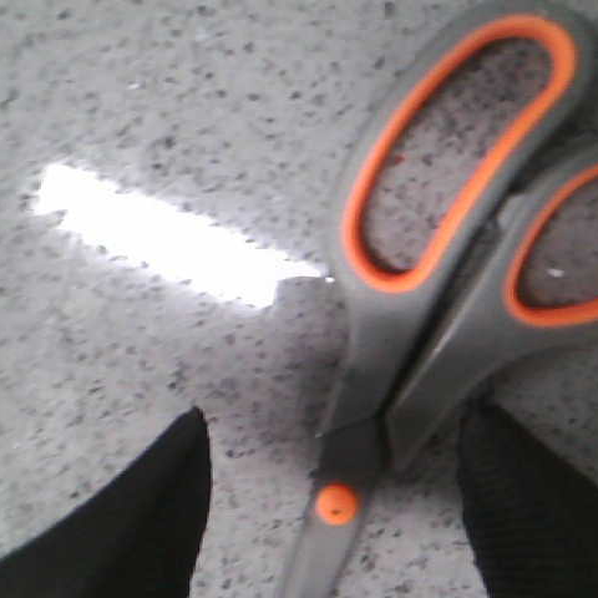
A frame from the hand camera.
If a cursor moved straight across the picture from left to right, would it pass the orange pivot screw at (335, 503) before the scissors? yes
Which piece, right or left, would the scissors land in if the picture were sliced top to bottom at a point between the orange pivot screw at (335, 503) and the scissors? right
